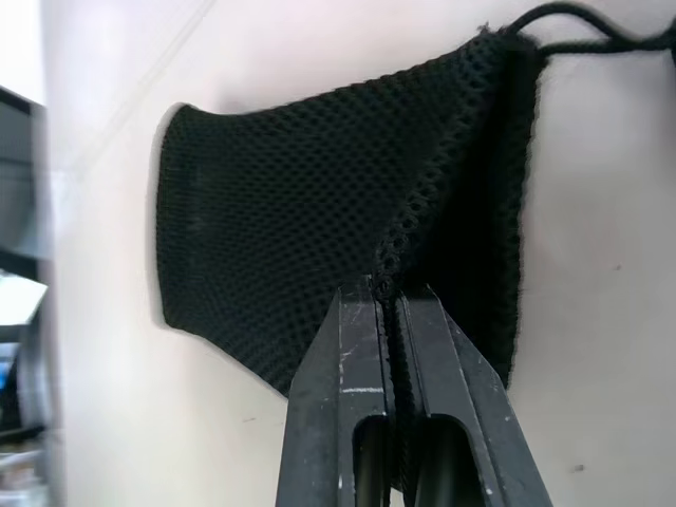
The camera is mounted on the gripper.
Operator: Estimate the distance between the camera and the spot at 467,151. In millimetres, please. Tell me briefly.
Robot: 87 millimetres.
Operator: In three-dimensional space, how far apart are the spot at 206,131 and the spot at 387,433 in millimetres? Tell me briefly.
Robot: approx 136 millimetres
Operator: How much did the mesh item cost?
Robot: Can't tell from the photo
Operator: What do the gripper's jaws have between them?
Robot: Part of the black mesh fabric
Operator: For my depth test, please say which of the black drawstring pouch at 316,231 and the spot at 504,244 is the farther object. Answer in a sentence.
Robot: The black drawstring pouch at 316,231 lies farther out.
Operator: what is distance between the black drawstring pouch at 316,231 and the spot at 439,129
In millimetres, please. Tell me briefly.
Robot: Around 46 millimetres, point to point.
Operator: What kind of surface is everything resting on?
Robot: A plain whitish surface
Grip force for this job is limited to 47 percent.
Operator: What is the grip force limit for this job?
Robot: 47 percent
